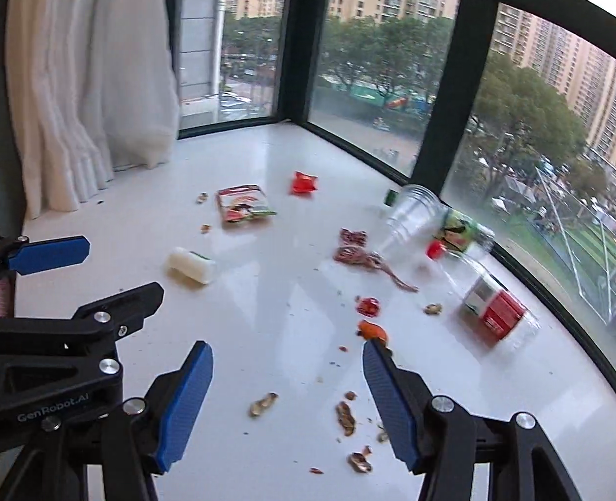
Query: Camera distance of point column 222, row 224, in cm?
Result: 47.2 cm
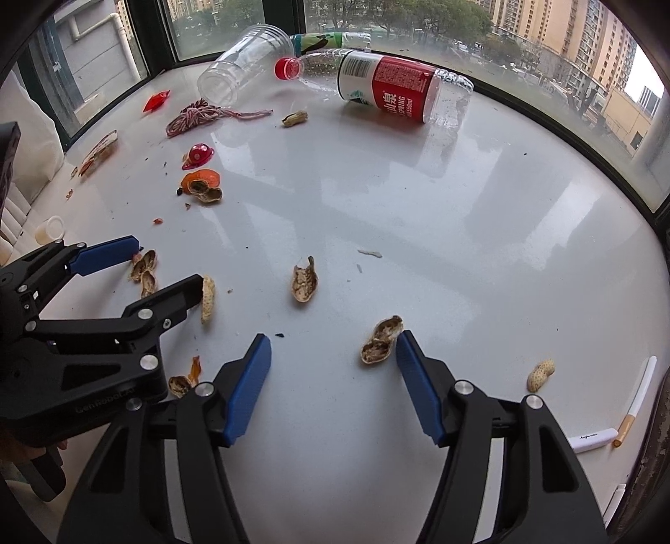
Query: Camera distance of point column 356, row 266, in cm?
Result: 14.3 cm
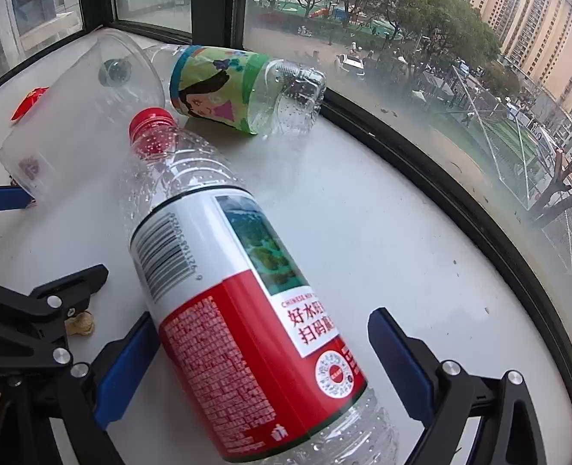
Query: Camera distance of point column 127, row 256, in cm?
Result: 14.5 cm
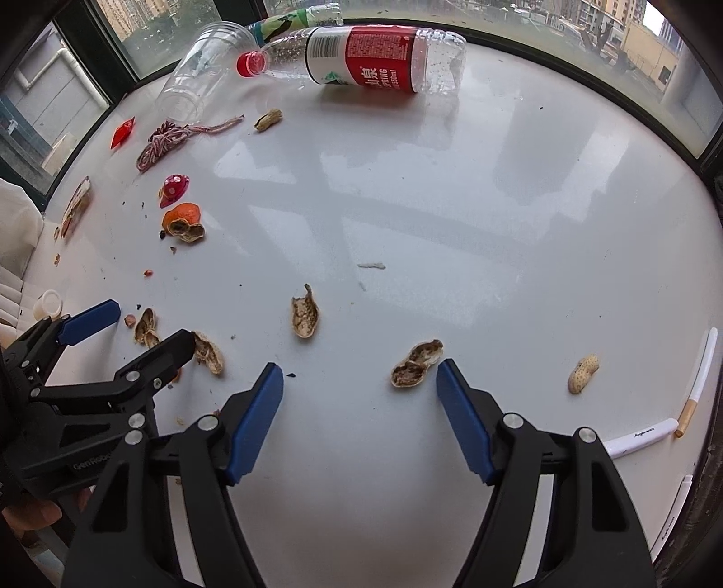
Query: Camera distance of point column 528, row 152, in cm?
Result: 15.5 cm
